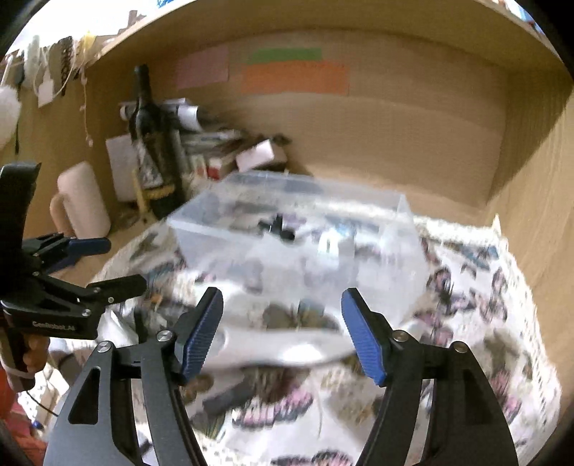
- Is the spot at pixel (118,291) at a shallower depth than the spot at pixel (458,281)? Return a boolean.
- True
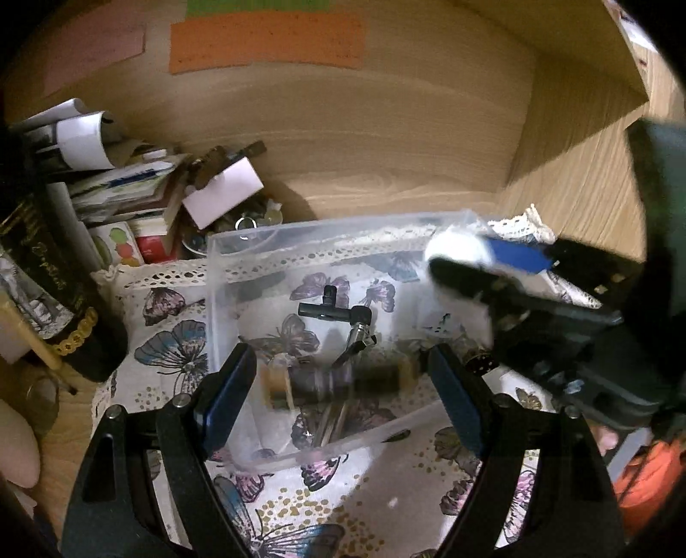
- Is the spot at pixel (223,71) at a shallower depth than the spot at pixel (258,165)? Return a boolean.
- True
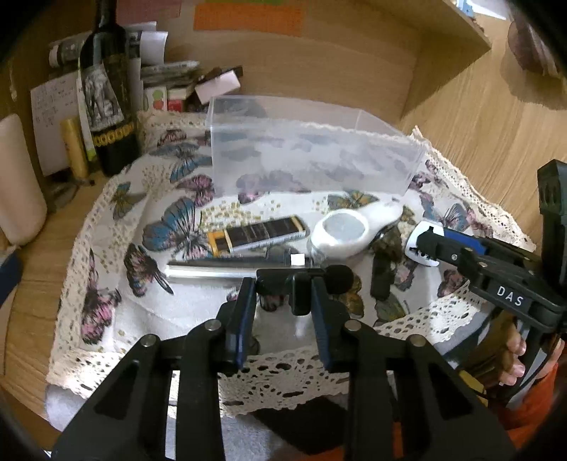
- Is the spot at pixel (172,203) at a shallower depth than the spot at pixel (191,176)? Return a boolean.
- True
